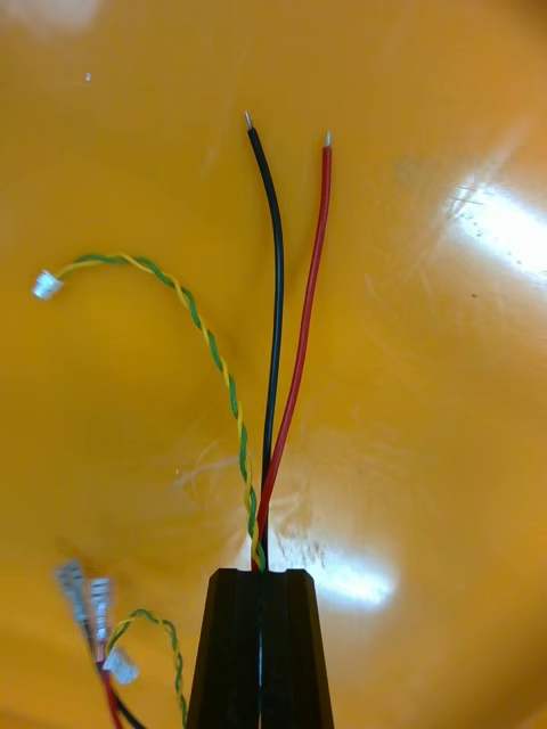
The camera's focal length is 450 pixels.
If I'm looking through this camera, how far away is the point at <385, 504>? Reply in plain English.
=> 132 mm or so.
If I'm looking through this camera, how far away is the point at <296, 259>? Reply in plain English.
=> 104 mm or so.
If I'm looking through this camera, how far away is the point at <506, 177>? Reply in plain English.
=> 98 mm or so.
